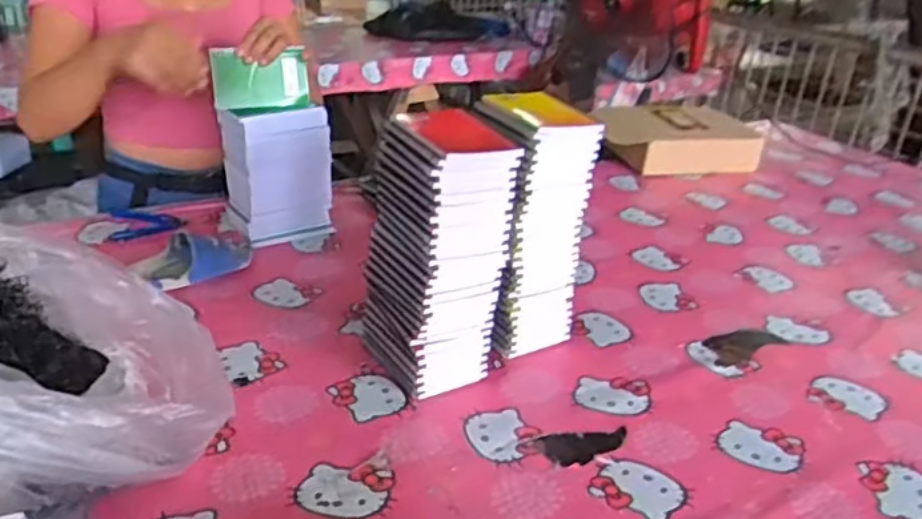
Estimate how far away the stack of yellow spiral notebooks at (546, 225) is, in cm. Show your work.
Endpoints: (536, 91), (556, 344)
True size: about 29.8 cm
Apparent size = sqrt((556 - 536)^2 + (344 - 91)^2) = 254 px
Focal length: about 780 px
Distance = focal length * true size / apparent size = 780 * 29.8 / 254 = 91.5 cm
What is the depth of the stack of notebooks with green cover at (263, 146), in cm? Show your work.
Endpoints: (233, 48), (257, 246)
True size: about 30.2 cm
Apparent size = sqrt((257 - 233)^2 + (246 - 48)^2) = 199 px
Distance = focal length * true size / apparent size = 780 * 30.2 / 199 = 118.4 cm
